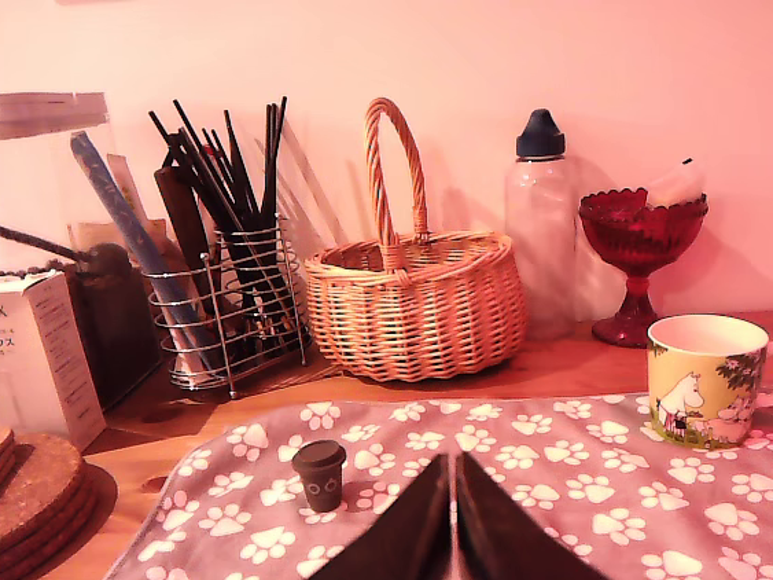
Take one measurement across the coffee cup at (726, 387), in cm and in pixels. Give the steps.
True size ≈ 10.1 cm
Edges: (726, 316), (726, 447)
Apparent size = 447 − 316 = 131 px
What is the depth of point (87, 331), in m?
0.547
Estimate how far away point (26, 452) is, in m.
0.446
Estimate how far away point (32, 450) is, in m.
0.450
